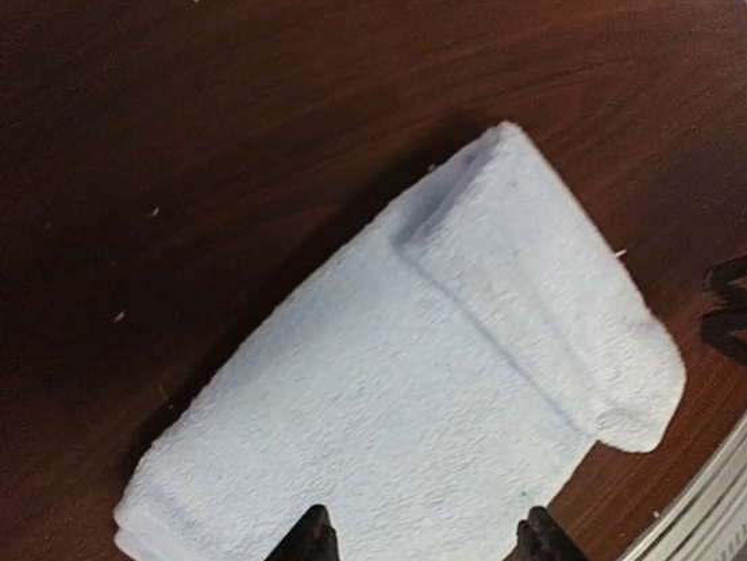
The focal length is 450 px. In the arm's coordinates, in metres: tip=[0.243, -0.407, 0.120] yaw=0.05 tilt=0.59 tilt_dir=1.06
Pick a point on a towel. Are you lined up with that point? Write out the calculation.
Towel: pixel (384, 415)
Spot straight below the gripper: (348, 430)
Gap right in the image: about 0.015 m
Gap up in the image: about 0.006 m
Image right, in the arm's axes = (cos(yaw), sin(yaw)) = (cos(0.05), sin(0.05)) = (0.999, 0.050)
Image up, in the arm's axes = (-sin(yaw), cos(yaw)) = (-0.050, 0.999)
Move = gap right * image right + gap up * image up = 0.015 * (0.999, 0.050) + 0.006 * (-0.050, 0.999) = (0.015, 0.007) m
Goal = tip + move = (0.243, -0.407) + (0.015, 0.007) = (0.258, -0.400) m
Distance to move = sqrt(0.015^2 + 0.007^2) = 0.017 m
Lined up (within 0.02 m)? 0.017 < 0.02, so yes
